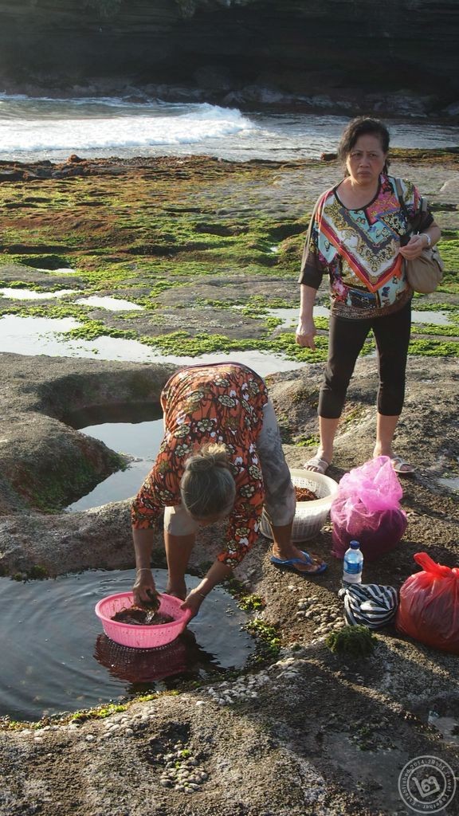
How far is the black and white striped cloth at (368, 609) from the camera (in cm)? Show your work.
Endpoints: (339, 595), (397, 595)
Physical size ≈ 27.8 cm
Apparent size = 397 - 339 = 58 px
Focal length ≈ 840 px
Depth = focal length × physical size / apparent size = 840 × 27.8 / 58 = 402.6 cm
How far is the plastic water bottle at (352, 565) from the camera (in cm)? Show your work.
Endpoints: (355, 540), (351, 584)
Physical size ≈ 22.1 cm
Apparent size = √((355 - 351)² + (584 - 540)²) = 44 px
Depth = focal length × physical size / apparent size = 840 × 22.1 / 44 = 421.9 cm
